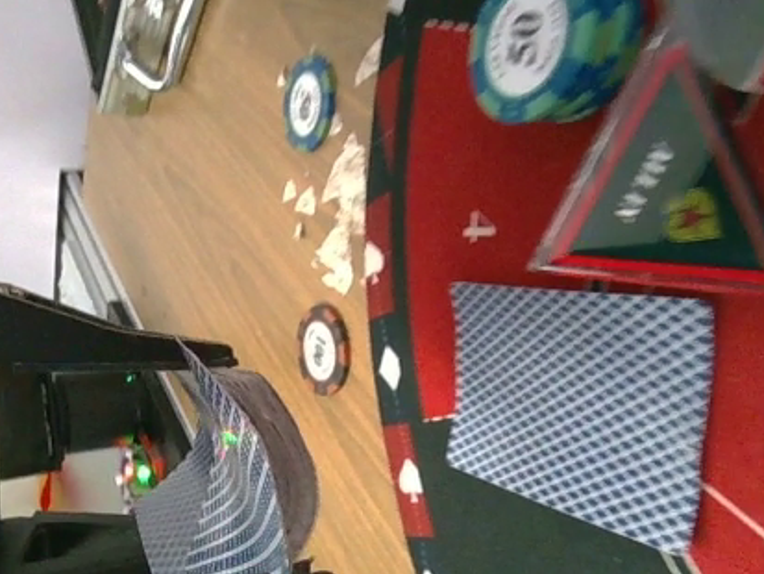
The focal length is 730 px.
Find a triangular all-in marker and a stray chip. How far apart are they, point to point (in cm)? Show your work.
Triangular all-in marker: pixel (661, 210), depth ≈ 16.7 cm
Stray chip: pixel (324, 341), depth ≈ 31.5 cm
Offset in the image plane ≈ 7.6 cm
Depth offset = 31.5 - 16.7 = 14.8 cm
Distance = √(offset in the image plane² + depth offset²) = √(7.6² + 14.8²) = 16.6 cm
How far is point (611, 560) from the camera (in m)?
0.194
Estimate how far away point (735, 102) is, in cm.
15.3
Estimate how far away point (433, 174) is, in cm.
24.3
